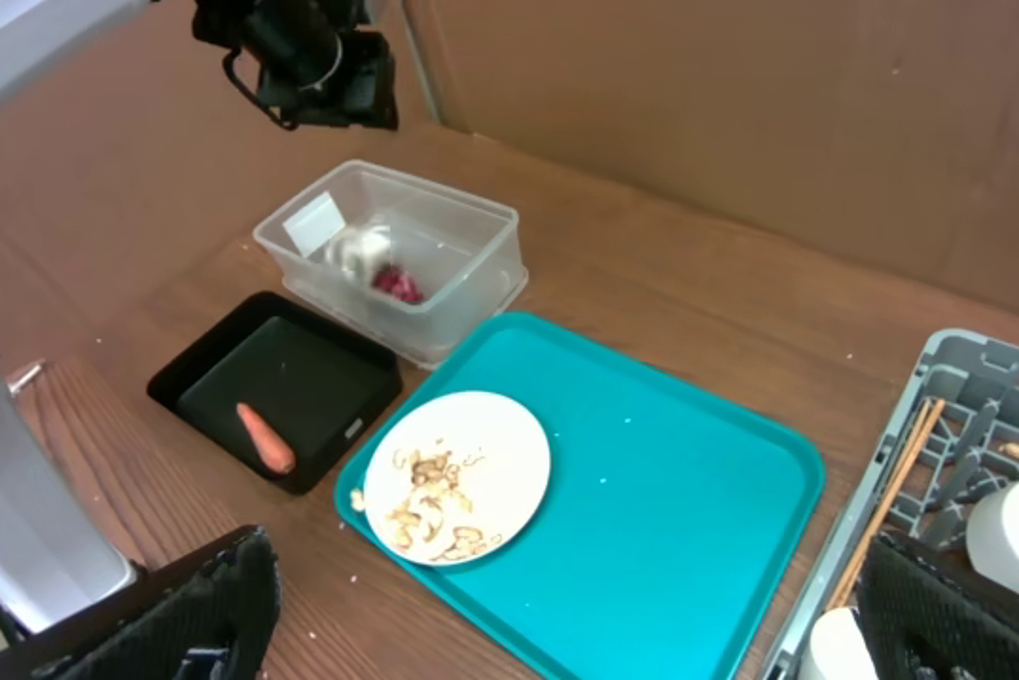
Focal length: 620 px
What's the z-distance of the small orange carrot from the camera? 649 mm
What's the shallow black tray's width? 188 mm
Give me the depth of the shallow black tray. 735 mm
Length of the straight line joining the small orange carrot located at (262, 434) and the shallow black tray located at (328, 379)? 108 mm
